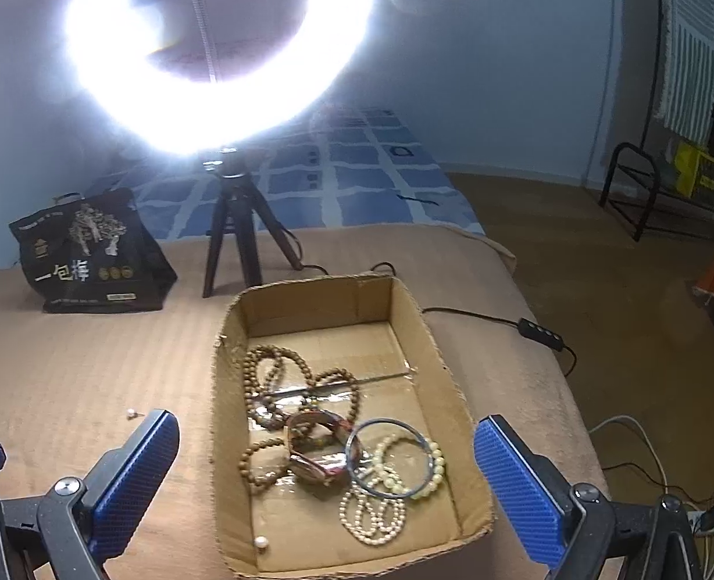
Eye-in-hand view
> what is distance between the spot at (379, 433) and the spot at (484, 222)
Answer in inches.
roughly 46.5 inches
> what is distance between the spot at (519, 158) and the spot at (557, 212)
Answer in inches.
roughly 15.3 inches
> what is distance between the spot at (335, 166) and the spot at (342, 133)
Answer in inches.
roughly 12.3 inches
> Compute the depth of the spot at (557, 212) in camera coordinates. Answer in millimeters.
Roughly 1430 millimeters from the viewpoint.
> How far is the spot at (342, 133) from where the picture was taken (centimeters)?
Its depth is about 104.6 centimeters.
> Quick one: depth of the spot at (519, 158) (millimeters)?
I'd estimate 1636 millimeters.
